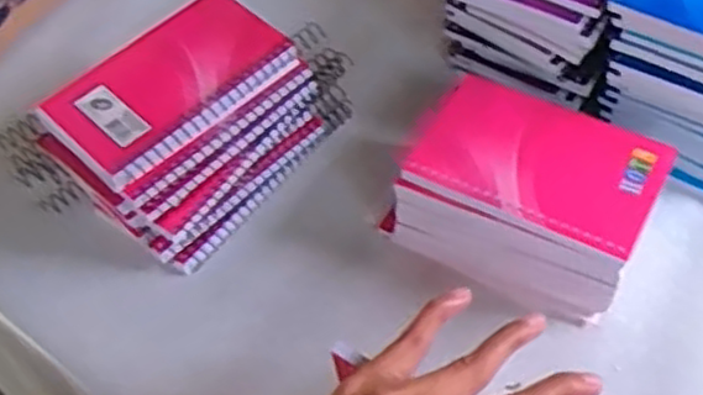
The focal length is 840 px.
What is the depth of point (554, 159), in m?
0.457
